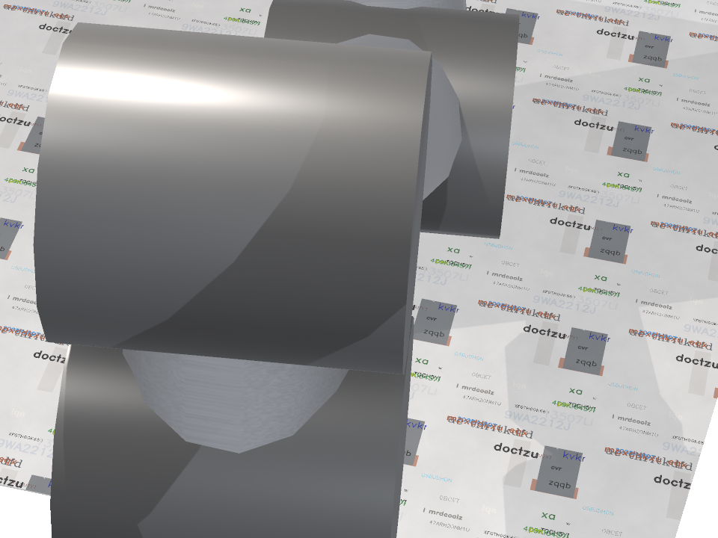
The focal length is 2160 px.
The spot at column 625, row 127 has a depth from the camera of 7.6 feet.
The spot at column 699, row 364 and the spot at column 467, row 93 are 3.9 feet apart.
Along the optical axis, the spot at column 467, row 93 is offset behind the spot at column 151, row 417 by 0.8 feet.
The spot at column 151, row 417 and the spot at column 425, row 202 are 0.9 feet apart.
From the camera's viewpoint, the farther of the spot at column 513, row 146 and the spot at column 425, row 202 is the spot at column 513, row 146.
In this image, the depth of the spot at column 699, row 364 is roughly 6.9 feet.
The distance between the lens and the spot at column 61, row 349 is 6.8 feet.
